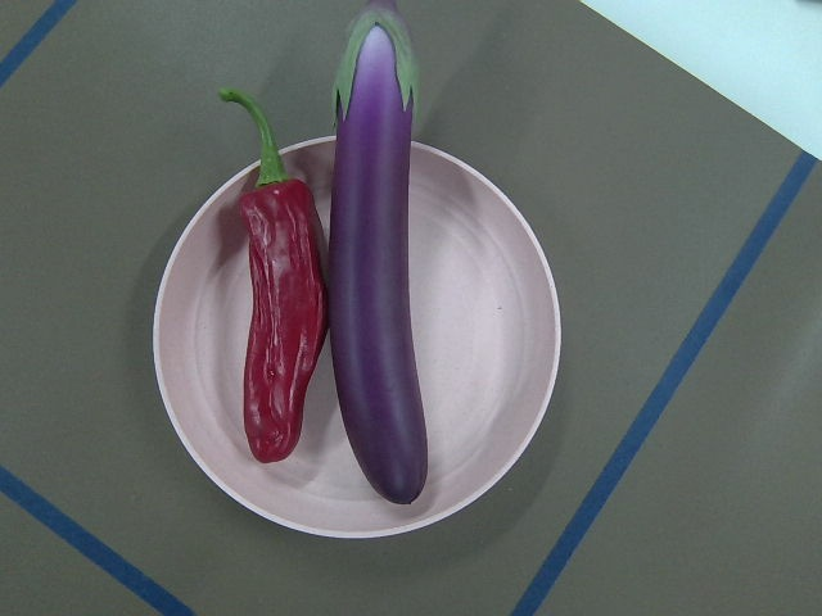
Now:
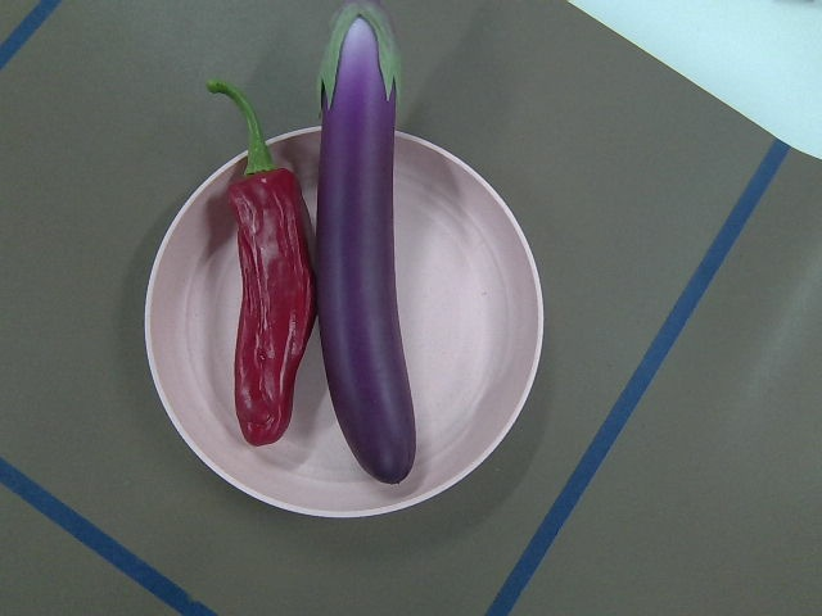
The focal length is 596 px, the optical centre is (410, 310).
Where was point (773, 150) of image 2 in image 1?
[800, 163]
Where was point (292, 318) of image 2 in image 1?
[303, 333]
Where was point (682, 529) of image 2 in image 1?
[701, 554]
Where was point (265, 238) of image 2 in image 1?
[277, 250]
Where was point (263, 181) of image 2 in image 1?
[276, 192]
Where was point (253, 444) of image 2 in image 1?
[262, 461]
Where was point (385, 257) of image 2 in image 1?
[399, 271]
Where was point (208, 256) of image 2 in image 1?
[218, 267]
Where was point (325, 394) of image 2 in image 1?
[336, 410]
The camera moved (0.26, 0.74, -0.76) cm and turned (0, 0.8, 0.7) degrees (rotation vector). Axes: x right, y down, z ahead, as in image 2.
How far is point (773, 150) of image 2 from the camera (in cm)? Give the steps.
Same point in image 1: (800, 163)
Lens distortion: small
Without the rotation = (800, 163) rotated by (0, -0.8, -0.7) degrees = (786, 160)
Disparity in x = 786 - 773 = 13 px
Pixels from centre = 786 - 410 = 376 px
Depth = (focal length * move right - pixels from centre * move ahead) / disparity = (596 * 0.26 - 376 * (-0.76)) / 13 = (154.96 - (-285.76)) / 13 = 440.72 / 13 = 33.9 cm
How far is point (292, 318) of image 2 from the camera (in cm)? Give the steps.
Same point in image 1: (303, 333)
Lens distortion: small
Without the rotation = (303, 333) rotated by (0, -0.8, -0.7) degrees = (295, 334)
Disparity in y = 334 - 318 = 16 px
Pixels from centre = 334 - 310 = 24 px
Depth = (focal length * move down - pixels from centre * move ahead) / disparity = (596 * 0.74 - 24 * (-0.76)) / 16 = (441.04 - (-18.24)) / 16 = 459.28 / 16 = 28.7 cm
